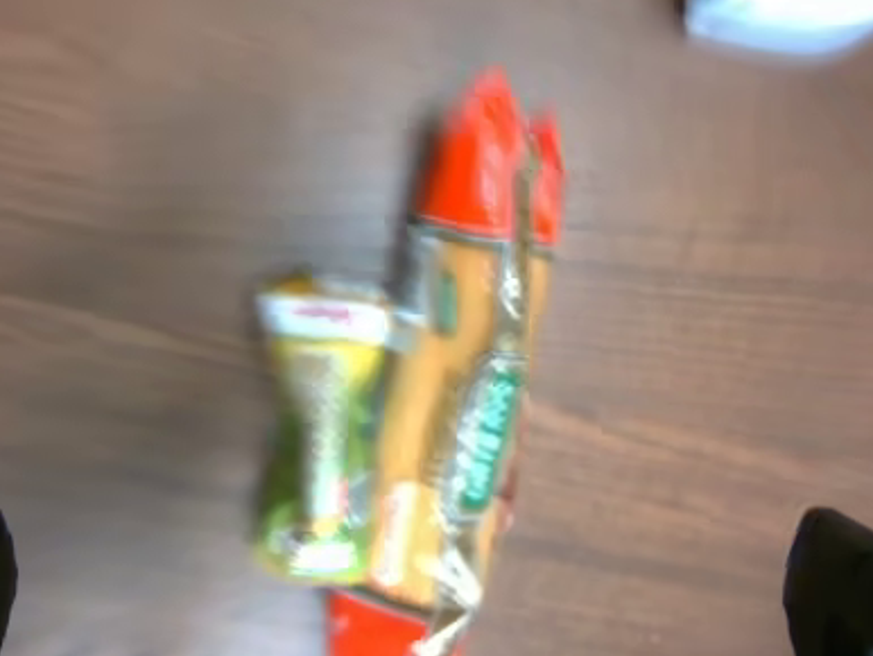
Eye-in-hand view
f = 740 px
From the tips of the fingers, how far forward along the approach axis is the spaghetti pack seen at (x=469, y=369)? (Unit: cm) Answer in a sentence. The approach depth from the fingertips to the spaghetti pack seen at (x=469, y=369) is about 21.3 cm.
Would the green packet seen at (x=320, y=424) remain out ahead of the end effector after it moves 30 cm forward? No.
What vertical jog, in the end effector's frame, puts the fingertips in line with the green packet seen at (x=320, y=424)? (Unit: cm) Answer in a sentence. For the arm to point straight at the green packet seen at (x=320, y=424), its up/down shift in the gripper's own frame is 12.2 cm down.
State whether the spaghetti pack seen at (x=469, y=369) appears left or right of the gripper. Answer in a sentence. Relative to my fingers, the spaghetti pack seen at (x=469, y=369) is on my right.
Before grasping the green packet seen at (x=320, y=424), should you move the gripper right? No.
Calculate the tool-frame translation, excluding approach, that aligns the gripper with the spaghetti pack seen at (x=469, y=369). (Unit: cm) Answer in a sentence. The in-plane displacement from the gripper axis to the spaghetti pack seen at (x=469, y=369) amounts to 3.7 cm to the right and 10.7 cm down.
